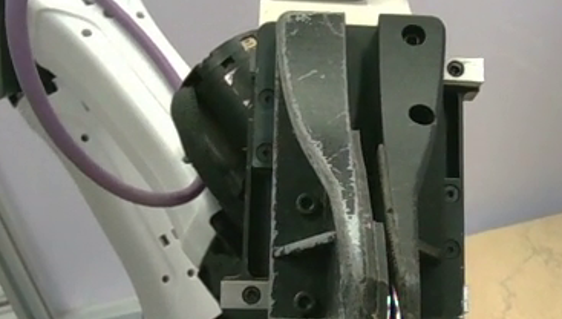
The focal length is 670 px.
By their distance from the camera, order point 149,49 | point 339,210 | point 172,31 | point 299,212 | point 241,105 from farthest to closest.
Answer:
point 172,31 → point 149,49 → point 241,105 → point 299,212 → point 339,210

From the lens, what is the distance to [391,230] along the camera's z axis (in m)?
0.146

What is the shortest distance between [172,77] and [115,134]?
4.6cm

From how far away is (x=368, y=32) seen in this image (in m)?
0.218

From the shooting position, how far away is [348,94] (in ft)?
0.642

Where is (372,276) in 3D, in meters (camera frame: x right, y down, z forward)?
(0.019, 0.024, 0.132)

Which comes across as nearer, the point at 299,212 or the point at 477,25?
the point at 299,212

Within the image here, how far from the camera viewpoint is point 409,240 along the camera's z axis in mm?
143

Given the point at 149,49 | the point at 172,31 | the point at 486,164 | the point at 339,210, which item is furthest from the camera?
the point at 486,164

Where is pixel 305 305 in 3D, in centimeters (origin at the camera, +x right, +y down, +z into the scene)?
(0.7, 4.0, 18.0)

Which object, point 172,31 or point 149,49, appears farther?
point 172,31

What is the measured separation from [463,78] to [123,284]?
0.677 meters

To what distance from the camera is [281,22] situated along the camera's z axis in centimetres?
21.3

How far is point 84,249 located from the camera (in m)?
0.807

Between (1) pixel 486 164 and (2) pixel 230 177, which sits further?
(1) pixel 486 164

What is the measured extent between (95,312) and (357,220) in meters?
0.742

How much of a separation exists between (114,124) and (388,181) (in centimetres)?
25.9

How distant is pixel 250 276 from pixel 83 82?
22.0cm

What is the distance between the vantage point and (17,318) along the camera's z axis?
806mm

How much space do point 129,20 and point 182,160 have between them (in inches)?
3.40

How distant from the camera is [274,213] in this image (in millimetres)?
196

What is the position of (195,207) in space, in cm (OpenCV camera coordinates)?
(-4.4, 2.6, 35.8)

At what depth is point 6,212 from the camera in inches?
30.61
